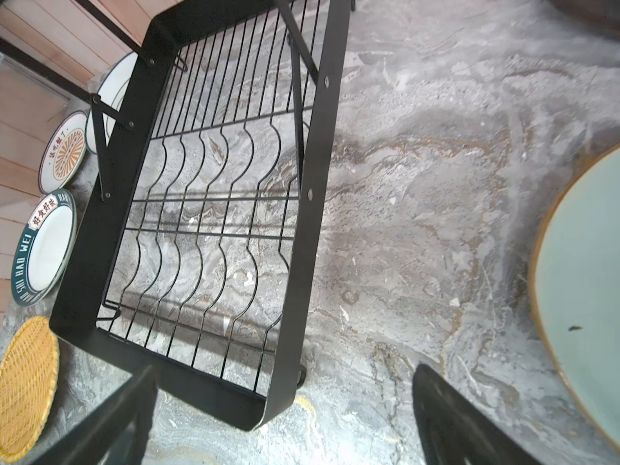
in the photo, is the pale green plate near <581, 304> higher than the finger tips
yes
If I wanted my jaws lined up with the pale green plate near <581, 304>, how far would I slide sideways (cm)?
right by 17.7 cm
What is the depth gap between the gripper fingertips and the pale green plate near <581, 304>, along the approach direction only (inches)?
2.2 in
